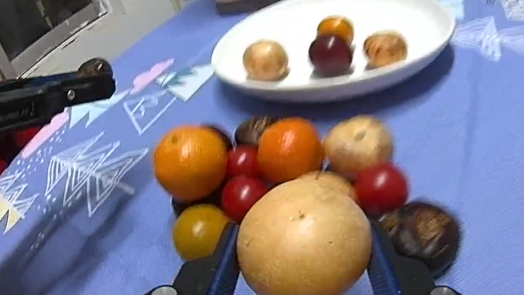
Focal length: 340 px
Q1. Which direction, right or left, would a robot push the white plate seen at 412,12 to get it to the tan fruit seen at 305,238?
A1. left

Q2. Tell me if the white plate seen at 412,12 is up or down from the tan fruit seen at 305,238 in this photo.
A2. up

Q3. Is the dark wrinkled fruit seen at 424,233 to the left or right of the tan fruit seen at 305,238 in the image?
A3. right

